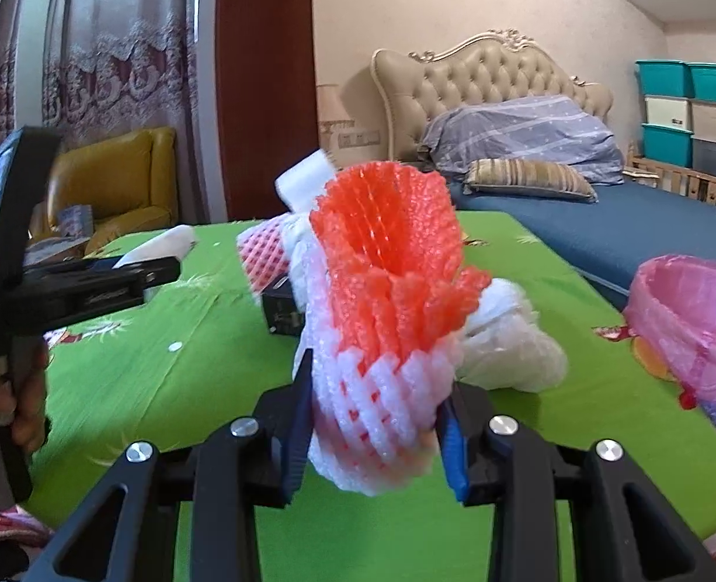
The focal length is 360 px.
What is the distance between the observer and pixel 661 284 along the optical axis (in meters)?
0.288

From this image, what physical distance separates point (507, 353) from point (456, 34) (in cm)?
246.3

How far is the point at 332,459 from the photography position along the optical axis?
10.2 centimetres

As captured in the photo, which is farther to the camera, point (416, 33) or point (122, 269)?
point (416, 33)

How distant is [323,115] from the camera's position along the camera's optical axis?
5.805ft

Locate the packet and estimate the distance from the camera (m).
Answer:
(160,249), 0.227 m

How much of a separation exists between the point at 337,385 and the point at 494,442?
42 millimetres

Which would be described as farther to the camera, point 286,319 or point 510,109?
point 510,109

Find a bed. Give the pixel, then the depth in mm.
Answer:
(639, 231), 853 mm

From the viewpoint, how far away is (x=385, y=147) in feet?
6.811

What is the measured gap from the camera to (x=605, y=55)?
81.88 inches

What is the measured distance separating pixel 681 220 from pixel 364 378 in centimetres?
156.1

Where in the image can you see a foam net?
[388,307]

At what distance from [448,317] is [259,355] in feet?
0.684

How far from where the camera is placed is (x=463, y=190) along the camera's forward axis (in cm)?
138.1

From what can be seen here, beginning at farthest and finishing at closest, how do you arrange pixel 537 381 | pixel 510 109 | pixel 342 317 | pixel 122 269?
pixel 510 109, pixel 537 381, pixel 122 269, pixel 342 317

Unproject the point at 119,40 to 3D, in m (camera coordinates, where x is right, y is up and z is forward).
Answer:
(-1.399, 1.399, 1.340)

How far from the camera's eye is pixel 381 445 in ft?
0.306

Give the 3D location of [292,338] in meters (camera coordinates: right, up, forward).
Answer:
(-0.053, -0.038, 0.285)

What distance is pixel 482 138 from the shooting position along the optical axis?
1615mm
